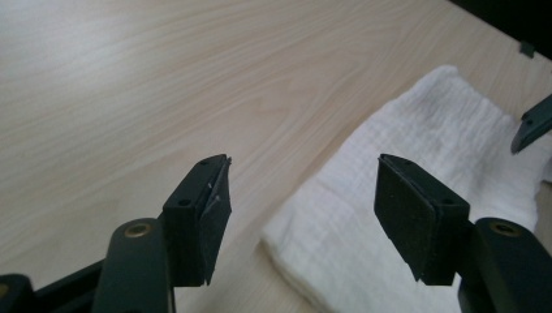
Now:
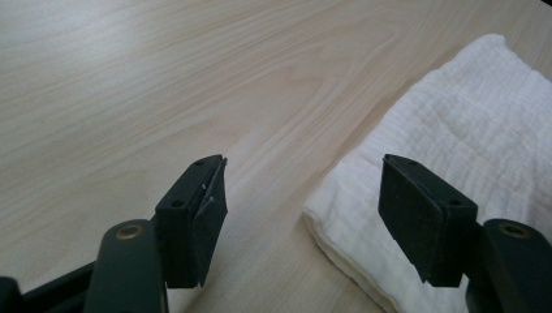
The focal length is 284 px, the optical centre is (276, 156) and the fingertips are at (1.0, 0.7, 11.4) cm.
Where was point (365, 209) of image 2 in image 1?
[318, 232]
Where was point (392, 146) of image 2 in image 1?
[347, 173]
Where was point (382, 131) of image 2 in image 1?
[338, 159]
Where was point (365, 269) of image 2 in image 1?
[314, 288]
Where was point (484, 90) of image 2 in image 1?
[439, 118]
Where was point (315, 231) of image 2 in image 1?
[271, 254]
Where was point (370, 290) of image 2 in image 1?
[320, 307]
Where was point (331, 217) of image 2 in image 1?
[286, 241]
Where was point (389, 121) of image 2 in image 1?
[346, 150]
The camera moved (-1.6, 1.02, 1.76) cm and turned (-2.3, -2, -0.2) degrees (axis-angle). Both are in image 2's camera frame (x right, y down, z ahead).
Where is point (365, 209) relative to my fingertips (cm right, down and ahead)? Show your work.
Match in image 1: (318, 232)
Lens distortion: small
With the camera's turn undone = (318, 232) rotated by (2.3, 2, 0.2) degrees = (327, 220)
Disparity in x = 327 - 365 = -38 px
Pixels from centre = 327 - 276 = 51 px
Depth = (focal length * move right - pixels from centre * move ahead) / disparity = (284 * (-1.6) - 51 * 1.76) / (-38) = (-454.4 - 89.76) / (-38) = -544.16 / (-38) = 14.3 cm
Right of the camera = (x - centre x) * depth / focal length = (365 - 276) * 14.3 / 284 = 4.5 cm
Down from the camera = (y - centre y) * depth / focal length = (209 - 156) * 14.3 / 284 = 2.7 cm
From the fingertips = (right, down, depth) - fingertips = (4.5, 2.7, 14.3) - (1.0, 0.7, 11.4) = (3.5, 2.0, 2.9) cm
Between the fingers? no
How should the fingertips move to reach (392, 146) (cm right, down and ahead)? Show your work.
Match in image 1: (347, 173)
Lens distortion: small
With the camera's turn undone = (347, 173) rotated by (2.3, 2, 0.2) degrees = (357, 162)
Disparity in x = 357 - 392 = -35 px
Pixels from centre = 357 - 276 = 81 px
Depth = (focal length * move right - pixels from centre * move ahead) / disparity = (284 * (-1.6) - 81 * 1.76) / (-35) = (-454.4 - 142.56) / (-35) = -596.96 / (-35) = 17.1 cm
Right of the camera = (x - centre x) * depth / focal length = (392 - 276) * 17.1 / 284 = 7.0 cm
Down from the camera = (y - centre y) * depth / focal length = (146 - 156) * 17.1 / 284 = -0.6 cm
From the fingertips = (right, down, depth) - fingertips = (7.0, -0.6, 17.1) - (1.0, 0.7, 11.4) = (6.0, -1.3, 5.7) cm
Between the fingers? no
